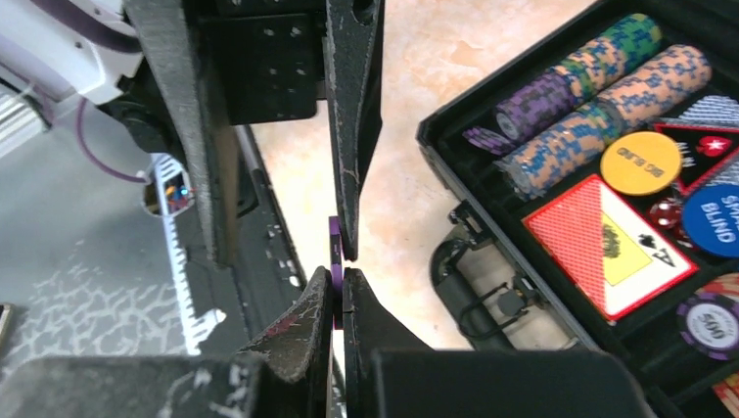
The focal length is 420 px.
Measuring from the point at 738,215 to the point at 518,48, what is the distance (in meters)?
0.24

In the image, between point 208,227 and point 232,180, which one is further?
point 232,180

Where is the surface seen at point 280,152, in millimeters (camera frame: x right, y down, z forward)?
(-100, -63, 470)

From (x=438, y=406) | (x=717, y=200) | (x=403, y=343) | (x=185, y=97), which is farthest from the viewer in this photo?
(x=717, y=200)

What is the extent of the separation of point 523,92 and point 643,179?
11.1cm

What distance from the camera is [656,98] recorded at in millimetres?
315

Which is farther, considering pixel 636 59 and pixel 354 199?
pixel 636 59

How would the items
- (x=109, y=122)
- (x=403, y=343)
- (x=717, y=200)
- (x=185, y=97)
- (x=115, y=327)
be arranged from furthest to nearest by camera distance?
(x=109, y=122)
(x=115, y=327)
(x=717, y=200)
(x=185, y=97)
(x=403, y=343)

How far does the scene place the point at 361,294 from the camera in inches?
4.47

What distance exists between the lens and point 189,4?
0.13m

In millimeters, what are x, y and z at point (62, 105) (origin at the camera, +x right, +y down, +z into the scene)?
(-492, -166, 656)

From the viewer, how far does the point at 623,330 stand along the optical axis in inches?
10.77

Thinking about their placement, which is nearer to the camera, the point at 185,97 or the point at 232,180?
the point at 185,97

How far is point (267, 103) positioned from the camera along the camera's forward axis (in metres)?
0.18

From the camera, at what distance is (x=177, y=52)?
12.9cm

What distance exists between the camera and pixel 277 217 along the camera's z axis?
1.423ft

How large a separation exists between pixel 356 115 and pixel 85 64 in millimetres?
315

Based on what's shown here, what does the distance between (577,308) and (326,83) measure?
0.736 feet

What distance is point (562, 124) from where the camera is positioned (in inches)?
12.88

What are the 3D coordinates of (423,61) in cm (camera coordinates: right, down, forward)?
(5.7, -15.8, 45.7)

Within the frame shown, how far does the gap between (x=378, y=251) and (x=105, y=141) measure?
44.6cm

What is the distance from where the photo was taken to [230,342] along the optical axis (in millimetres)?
383

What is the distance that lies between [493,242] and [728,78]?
199mm
